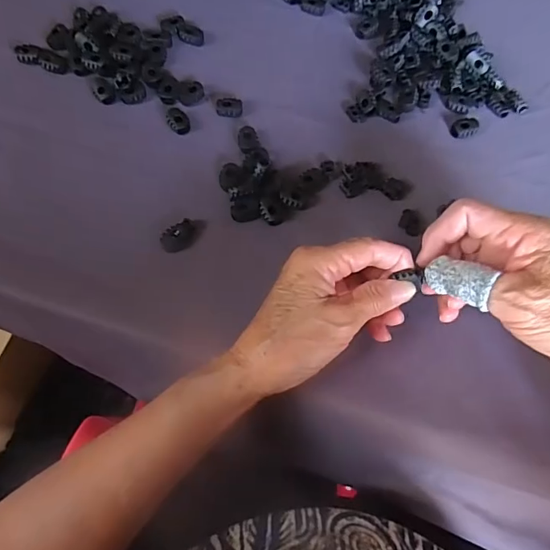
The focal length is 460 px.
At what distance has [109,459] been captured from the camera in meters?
0.253

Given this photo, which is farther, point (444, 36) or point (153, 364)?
point (444, 36)

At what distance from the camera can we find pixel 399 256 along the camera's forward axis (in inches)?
11.54

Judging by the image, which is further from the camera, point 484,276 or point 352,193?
point 352,193

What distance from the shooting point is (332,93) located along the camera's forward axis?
0.403 meters

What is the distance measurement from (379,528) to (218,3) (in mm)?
470

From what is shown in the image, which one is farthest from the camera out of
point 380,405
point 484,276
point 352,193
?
point 352,193

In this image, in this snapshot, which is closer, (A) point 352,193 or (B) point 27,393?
(A) point 352,193

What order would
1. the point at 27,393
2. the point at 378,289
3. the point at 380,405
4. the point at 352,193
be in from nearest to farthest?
the point at 378,289 → the point at 380,405 → the point at 352,193 → the point at 27,393

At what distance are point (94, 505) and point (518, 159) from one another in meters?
0.401

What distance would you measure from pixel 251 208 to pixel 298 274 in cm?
10.1

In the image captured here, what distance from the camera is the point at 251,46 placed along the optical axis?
1.382 ft

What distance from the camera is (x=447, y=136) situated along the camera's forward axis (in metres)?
0.387

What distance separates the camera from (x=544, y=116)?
1.311 ft

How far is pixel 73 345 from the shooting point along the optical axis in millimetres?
379

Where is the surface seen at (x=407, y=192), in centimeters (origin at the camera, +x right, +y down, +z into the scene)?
(10.7, -6.6, 36.8)

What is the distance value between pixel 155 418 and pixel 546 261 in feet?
0.768

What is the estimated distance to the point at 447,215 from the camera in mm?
282

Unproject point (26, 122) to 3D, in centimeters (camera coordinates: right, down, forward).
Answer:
(-21.2, -13.0, 39.0)

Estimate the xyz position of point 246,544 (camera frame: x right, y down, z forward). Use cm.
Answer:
(-2.0, 18.3, 31.2)

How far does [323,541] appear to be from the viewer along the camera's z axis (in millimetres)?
296

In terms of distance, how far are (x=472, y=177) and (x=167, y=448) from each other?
312 mm

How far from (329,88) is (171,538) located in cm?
41.7
